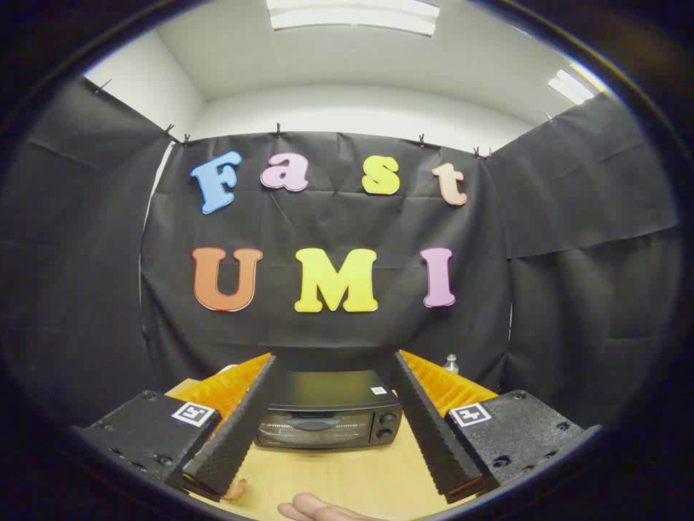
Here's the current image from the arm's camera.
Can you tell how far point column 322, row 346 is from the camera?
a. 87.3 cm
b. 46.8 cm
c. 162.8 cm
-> a.
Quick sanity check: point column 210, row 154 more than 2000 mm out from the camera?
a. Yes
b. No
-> b.
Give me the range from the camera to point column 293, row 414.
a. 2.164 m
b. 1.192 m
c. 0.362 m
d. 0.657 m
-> c.
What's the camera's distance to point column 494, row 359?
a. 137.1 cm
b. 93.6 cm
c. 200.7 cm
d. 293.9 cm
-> b.
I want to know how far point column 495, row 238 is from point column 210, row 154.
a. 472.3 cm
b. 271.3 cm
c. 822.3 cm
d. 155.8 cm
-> d.
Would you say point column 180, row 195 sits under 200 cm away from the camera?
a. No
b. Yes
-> b.
